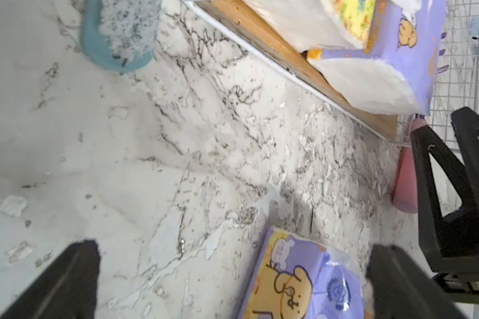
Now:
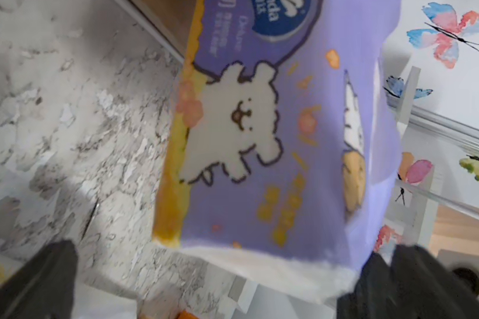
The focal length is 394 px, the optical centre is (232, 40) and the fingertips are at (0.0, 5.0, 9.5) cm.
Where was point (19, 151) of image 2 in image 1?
[272, 173]
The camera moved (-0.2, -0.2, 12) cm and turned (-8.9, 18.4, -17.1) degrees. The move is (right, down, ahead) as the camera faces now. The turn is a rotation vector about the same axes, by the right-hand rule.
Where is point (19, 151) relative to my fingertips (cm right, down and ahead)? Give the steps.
In image 1: (272, 173)
Lens distortion: small
Without the rotation = (272, 173) rotated by (8.9, -18.4, 17.1) degrees = (114, 98)
Parallax in x = 114 - 19 = 95 px
Pixels from centre = 114 - 232 = -118 px
Depth = (focal length * move right - pixels from centre * move ahead) / parallax = (394 * (-0.2) - (-118) * 12) / 95 = (-78.8 - (-1416)) / 95 = 1337.2 / 95 = 14.1 cm
Right of the camera ~ -7.7 cm
Down from the camera ~ 3.7 cm
Offset = (right, down, depth) - fingertips = (-7.7, 3.7, 14.1) - (0.0, 5.0, 9.5) = (-7.7, -1.3, 4.6) cm
Between the fingers? no
